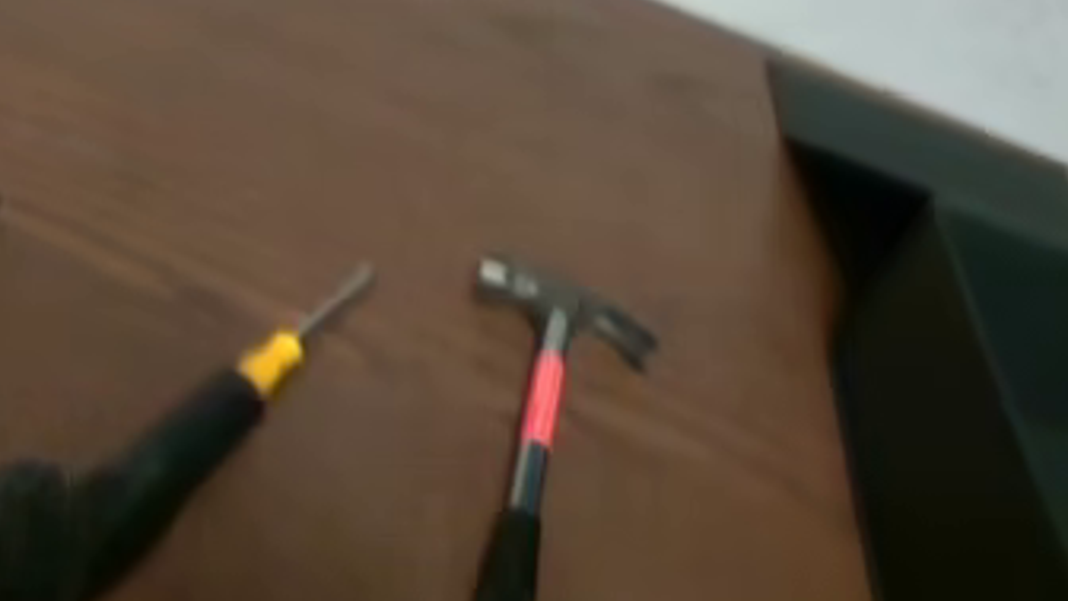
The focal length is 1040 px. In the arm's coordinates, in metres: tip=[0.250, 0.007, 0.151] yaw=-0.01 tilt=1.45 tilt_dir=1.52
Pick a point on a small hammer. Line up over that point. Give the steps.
Small hammer: pixel (567, 313)
Going straight down, the gripper lands: below the picture
Error right in the picture: about 0.051 m
Error up in the picture: about 0.206 m
Picture right, in the arm's axes = (cos(yaw), sin(yaw)) = (cos(-0.01), sin(-0.01)) = (1.000, -0.010)
Picture up, in the arm's axes = (-sin(yaw), cos(yaw)) = (0.010, 1.000)
Move = error right * picture right + error up * picture up = 0.051 * (1.000, -0.010) + 0.206 * (0.010, 1.000) = (0.053, 0.205) m
Goal = tip + move = (0.250, 0.007) + (0.053, 0.205) = (0.303, 0.212) m
Length of the move = sqrt(0.053^2 + 0.205^2) = 0.212 m
Lined up before moving (within 0.02 m)? 0.212 >= 0.02, so no
